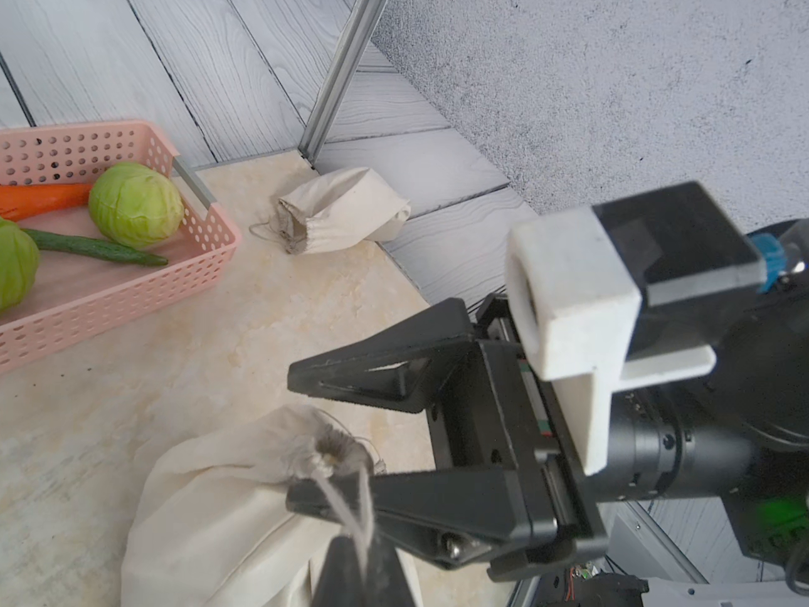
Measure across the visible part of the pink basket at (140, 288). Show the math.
True size ≈ 21.2 cm
Opposite edges: (0, 131), (85, 337)
Apparent size = √((85 - 0)² + (337 - 131)²) = 223 px
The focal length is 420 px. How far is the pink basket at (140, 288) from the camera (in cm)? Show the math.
Depth = focal length · true size / apparent size = 420 · 21.2 / 223 = 39.9 cm
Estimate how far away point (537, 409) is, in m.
0.153
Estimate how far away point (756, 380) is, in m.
0.141
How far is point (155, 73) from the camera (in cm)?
51.0
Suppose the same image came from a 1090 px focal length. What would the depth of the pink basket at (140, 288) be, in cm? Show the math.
Depth = focal length · true size / apparent size = 1090 · 21.2 / 223 = 103.6 cm
